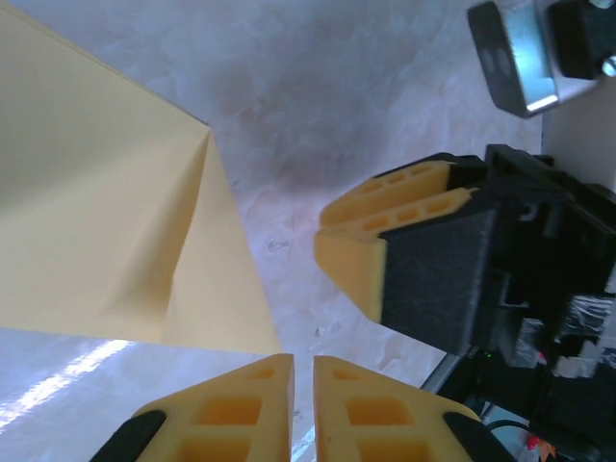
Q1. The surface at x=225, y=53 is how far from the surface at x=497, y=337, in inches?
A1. 6.1

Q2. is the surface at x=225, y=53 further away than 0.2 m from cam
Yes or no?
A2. No.

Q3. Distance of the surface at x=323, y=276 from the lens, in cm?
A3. 23.6

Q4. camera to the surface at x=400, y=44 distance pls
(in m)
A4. 0.247

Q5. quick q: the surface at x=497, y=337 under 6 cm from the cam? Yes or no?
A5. No.

